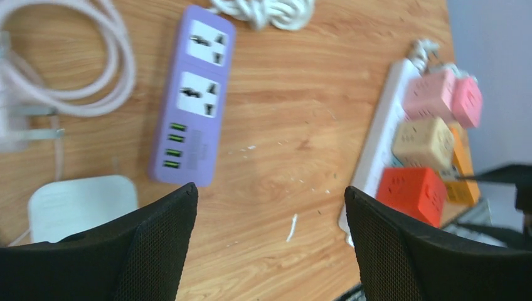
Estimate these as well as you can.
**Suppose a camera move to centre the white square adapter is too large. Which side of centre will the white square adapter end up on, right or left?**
right

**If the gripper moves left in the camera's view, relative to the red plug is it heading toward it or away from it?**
away from it

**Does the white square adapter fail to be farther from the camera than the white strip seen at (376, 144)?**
yes

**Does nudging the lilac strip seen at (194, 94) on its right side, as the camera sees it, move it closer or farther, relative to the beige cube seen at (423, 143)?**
farther

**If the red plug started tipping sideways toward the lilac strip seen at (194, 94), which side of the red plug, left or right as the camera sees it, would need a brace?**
left

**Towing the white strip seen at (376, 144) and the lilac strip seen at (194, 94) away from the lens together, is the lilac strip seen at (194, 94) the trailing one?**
yes

